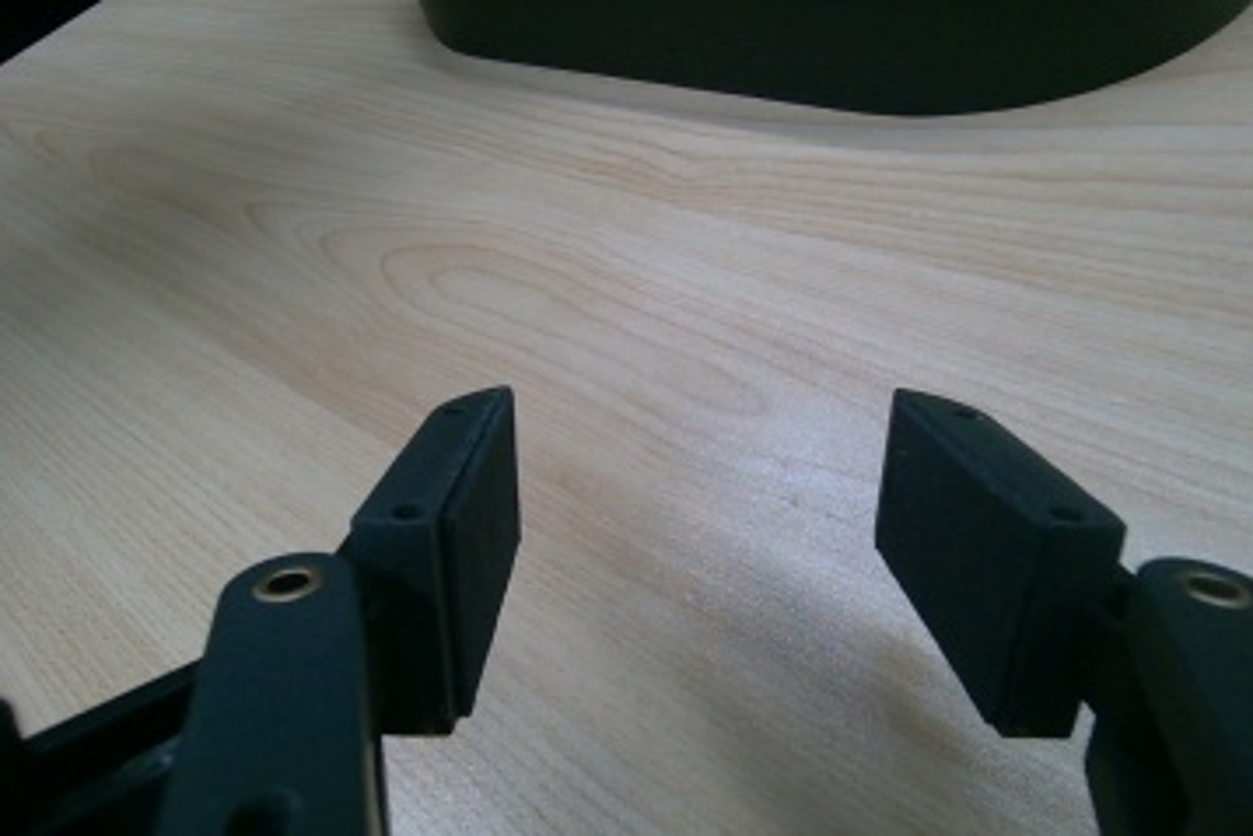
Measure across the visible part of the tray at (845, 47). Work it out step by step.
Physical size ≈ 20.9 cm
Opposite edges: (481, 57), (1174, 57)
Size in the image = 1174 - 481 = 693 px
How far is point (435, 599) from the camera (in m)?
0.071
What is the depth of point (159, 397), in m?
0.204
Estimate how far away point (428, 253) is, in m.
0.211
